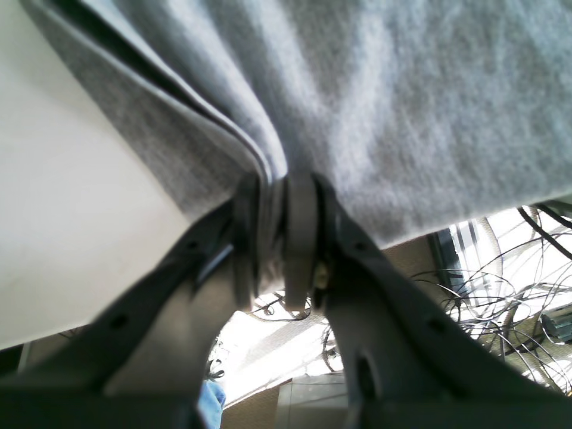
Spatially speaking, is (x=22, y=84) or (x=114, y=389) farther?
(x=22, y=84)

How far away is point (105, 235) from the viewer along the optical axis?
0.425 feet

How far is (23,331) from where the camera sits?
5.79 inches

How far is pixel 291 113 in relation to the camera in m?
0.114

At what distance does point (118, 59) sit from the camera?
104 mm

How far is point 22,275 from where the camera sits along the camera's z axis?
0.460ft

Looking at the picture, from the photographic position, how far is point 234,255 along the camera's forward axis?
0.088 meters

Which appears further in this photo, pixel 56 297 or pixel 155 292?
pixel 56 297

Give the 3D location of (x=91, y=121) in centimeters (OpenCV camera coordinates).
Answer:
(-7.2, -3.5, 11.8)

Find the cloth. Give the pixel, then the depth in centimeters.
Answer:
(260, 161), 10.9 centimeters

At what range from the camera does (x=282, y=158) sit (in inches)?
4.46

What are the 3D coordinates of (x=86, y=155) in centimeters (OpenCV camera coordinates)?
(-7.7, -2.3, 12.3)

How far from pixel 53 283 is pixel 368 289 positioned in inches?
5.45

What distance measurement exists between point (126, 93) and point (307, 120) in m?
0.062

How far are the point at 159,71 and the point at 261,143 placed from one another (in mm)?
40

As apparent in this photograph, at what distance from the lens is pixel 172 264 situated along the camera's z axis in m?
0.075

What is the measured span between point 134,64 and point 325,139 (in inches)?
2.70
